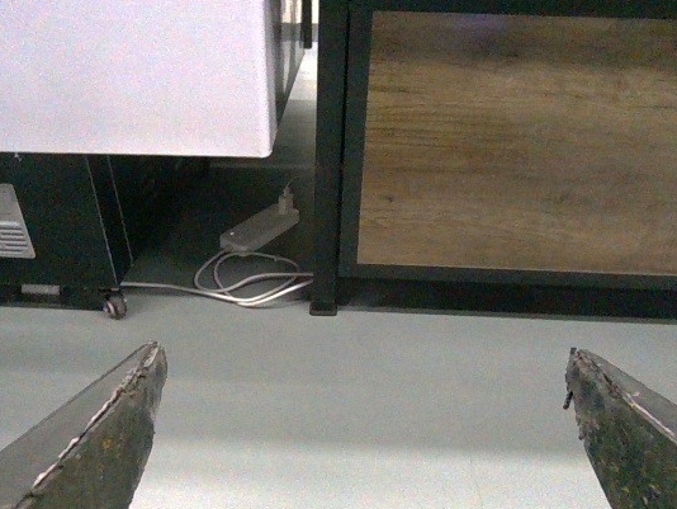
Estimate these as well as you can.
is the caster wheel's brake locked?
can't tell from the photo
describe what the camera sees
A low view across a pale grey floor toward black-framed furniture with a wood panel, a white panel at upper left, a power strip with a coiled cable, and two gripper fingers at the bottom corners.
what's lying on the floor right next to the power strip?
a loosely coiled white cable
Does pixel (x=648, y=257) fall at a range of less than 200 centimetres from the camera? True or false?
True.
